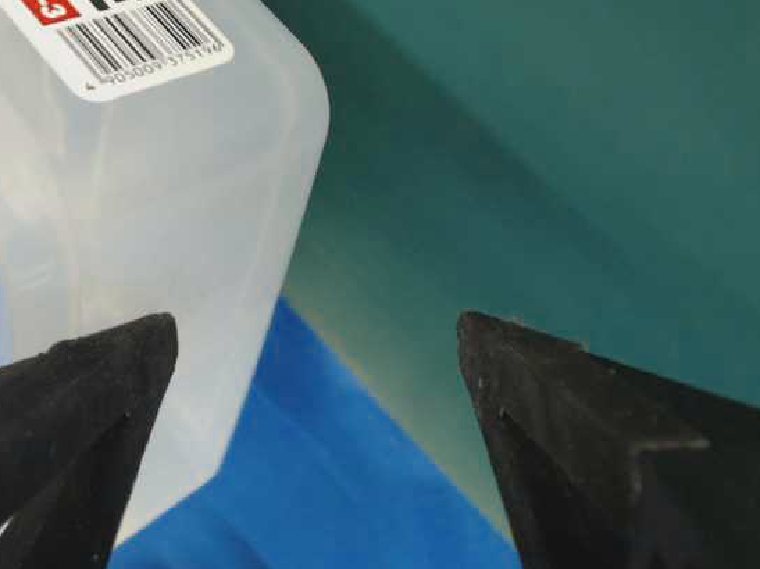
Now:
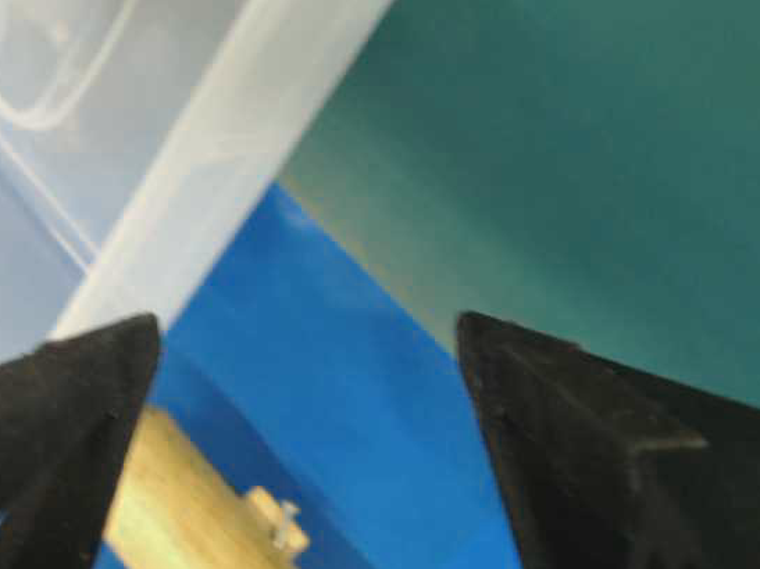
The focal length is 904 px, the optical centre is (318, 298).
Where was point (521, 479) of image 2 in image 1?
on the gripper
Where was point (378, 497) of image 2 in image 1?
out of view
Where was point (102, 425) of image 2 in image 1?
on the gripper
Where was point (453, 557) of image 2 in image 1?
out of view
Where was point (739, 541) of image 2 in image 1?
on the gripper
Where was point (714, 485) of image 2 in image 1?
on the gripper
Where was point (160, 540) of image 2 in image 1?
out of view
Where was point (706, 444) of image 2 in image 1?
on the gripper
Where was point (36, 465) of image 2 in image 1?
on the gripper
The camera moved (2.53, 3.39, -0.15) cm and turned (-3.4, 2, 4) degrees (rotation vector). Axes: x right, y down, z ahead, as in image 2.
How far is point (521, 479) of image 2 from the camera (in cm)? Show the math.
In image 1: it moves with the camera, so can't triangulate
Depth by eye ≈ 12.7 cm
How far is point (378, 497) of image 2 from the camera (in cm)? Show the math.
In image 1: out of view, so can't triangulate
Depth by eye ≈ 33.5 cm
